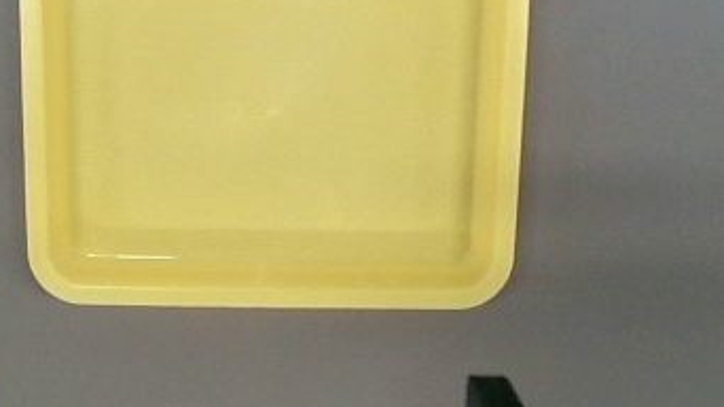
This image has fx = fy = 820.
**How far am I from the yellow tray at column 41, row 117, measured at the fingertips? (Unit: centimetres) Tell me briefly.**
That's about 41.3 cm.

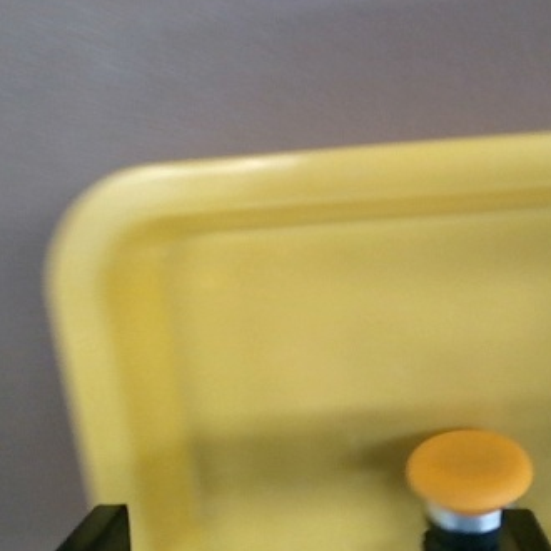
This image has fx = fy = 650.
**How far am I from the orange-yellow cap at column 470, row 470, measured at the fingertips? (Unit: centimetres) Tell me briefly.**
That's about 5.9 cm.

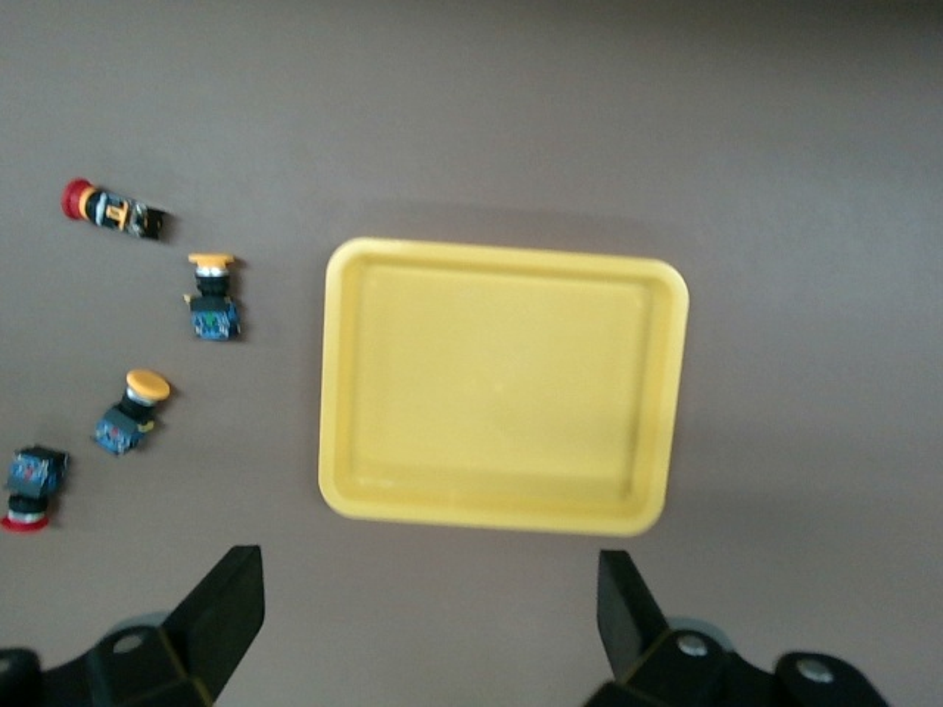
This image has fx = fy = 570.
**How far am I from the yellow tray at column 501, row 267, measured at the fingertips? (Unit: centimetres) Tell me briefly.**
That's about 38.9 cm.

